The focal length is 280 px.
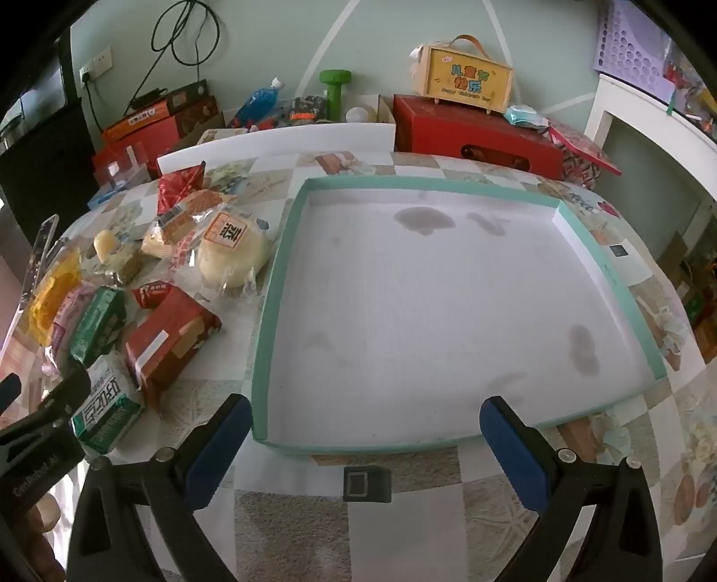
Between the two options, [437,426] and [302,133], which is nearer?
[437,426]

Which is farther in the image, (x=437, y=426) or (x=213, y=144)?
(x=213, y=144)

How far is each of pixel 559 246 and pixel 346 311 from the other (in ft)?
0.78

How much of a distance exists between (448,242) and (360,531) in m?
0.22

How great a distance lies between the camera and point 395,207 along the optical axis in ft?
0.83

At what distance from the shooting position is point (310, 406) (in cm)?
14.6

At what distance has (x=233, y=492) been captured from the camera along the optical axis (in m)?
0.12

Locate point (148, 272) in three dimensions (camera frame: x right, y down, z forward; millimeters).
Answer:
(-210, -43, 208)

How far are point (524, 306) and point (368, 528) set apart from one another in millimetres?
183

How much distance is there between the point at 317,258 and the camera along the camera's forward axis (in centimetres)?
21.2

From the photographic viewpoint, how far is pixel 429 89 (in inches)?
16.71

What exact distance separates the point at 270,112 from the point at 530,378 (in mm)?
689

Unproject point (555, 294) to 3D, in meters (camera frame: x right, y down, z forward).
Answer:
(0.164, -0.018, 0.194)

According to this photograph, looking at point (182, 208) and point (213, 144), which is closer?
point (182, 208)

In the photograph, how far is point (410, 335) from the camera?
0.17 m

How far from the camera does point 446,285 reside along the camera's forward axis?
196 mm

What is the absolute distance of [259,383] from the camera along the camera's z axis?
0.14 meters

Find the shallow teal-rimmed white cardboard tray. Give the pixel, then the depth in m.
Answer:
[286, 233], 0.196 m
